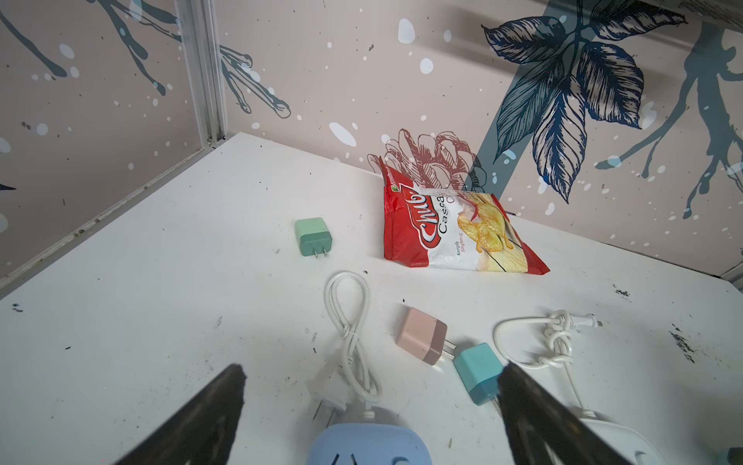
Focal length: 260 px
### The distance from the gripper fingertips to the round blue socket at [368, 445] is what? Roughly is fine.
6 inches.

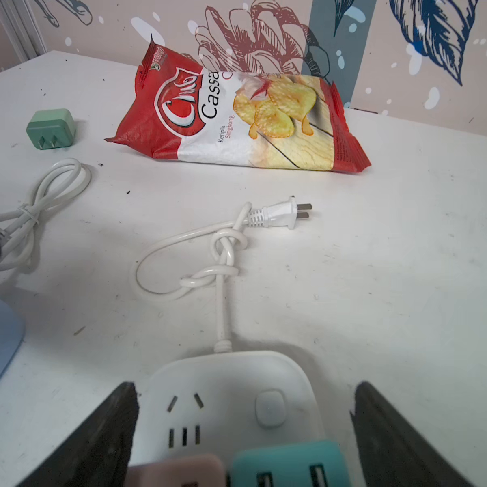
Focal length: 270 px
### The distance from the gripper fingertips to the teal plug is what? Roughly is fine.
1 inch.

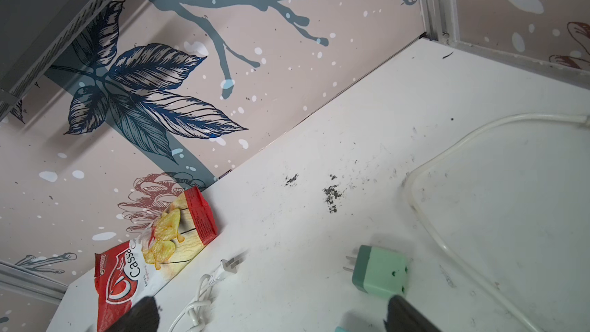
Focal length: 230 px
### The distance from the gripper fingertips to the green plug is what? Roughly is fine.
7 inches.

